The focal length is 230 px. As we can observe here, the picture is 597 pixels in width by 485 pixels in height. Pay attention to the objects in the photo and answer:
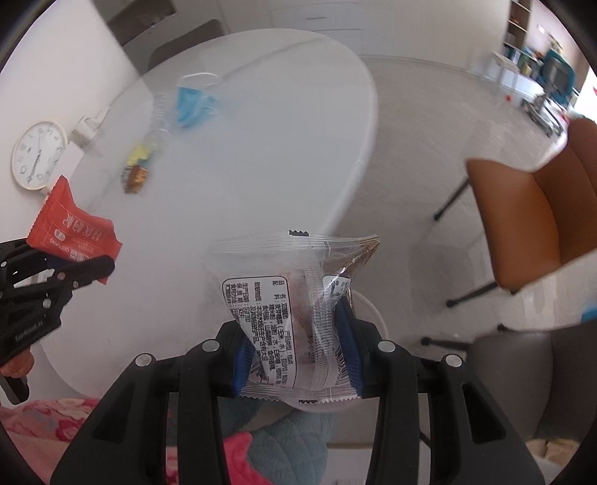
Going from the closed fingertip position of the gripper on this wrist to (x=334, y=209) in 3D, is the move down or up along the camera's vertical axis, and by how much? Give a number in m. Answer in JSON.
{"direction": "up", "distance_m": 0.075}

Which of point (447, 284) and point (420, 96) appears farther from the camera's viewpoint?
point (420, 96)

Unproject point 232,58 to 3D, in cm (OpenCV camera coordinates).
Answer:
(-18.3, -53.2, 46.5)

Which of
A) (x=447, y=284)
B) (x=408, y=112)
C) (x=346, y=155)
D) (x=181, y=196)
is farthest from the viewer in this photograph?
(x=408, y=112)

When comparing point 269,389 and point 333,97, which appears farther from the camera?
point 333,97

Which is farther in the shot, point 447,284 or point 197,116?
point 447,284

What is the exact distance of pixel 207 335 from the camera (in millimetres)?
212

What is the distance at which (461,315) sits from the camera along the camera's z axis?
798 millimetres

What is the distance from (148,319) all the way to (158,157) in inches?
11.15

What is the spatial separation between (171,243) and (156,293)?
0.217 ft

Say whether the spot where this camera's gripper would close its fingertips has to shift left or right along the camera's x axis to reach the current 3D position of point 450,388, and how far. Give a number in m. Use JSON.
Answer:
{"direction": "right", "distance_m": 0.046}

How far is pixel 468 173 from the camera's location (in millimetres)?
570

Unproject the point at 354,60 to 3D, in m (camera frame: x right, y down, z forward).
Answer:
(0.119, -0.387, 0.351)

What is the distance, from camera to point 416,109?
4.069 ft

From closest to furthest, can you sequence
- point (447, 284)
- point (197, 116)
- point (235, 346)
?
point (235, 346) < point (197, 116) < point (447, 284)

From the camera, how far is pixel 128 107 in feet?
1.740

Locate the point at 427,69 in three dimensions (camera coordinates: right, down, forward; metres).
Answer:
(1.274, -1.731, 1.453)

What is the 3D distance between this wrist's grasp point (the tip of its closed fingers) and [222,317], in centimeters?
12.2

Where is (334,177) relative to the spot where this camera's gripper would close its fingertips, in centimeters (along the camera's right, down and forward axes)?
(4.1, -11.5, 12.2)

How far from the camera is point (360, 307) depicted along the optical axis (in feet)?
1.436

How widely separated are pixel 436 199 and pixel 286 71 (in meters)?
0.974

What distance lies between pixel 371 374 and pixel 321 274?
0.156 ft

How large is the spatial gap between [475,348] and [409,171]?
955 millimetres

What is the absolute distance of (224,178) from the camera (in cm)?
28.1

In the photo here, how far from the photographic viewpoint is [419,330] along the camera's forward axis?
819 millimetres

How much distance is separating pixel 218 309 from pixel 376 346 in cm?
18.6

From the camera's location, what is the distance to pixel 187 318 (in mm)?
222
